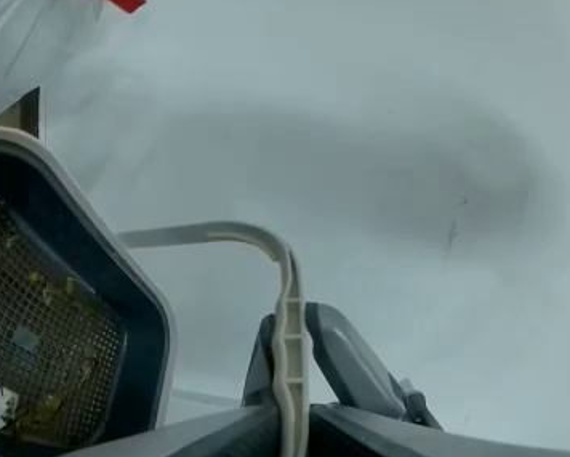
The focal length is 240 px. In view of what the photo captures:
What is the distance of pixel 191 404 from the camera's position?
43.4 centimetres

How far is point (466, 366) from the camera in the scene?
1.180ft

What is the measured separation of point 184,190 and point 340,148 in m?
0.247

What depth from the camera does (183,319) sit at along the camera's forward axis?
0.417 meters

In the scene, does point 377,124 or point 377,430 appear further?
point 377,124

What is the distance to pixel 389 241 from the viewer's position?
1.163 ft

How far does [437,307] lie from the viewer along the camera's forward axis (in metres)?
0.356

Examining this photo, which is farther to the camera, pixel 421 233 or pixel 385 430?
pixel 421 233

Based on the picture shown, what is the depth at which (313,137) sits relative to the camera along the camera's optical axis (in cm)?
34.9

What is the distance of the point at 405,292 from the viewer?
36.1 centimetres

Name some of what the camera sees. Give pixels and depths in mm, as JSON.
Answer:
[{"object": "thin white handle", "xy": [285, 347], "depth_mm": 102}]

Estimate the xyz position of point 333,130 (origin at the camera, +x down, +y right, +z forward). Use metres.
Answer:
(-0.140, 0.068, 0.343)

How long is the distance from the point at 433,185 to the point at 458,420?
544 mm

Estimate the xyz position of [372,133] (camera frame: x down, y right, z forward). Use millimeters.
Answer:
(-137, 121, 337)

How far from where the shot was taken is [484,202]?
32.3 cm

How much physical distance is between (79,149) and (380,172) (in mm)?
541

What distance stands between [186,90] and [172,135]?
2.89 inches
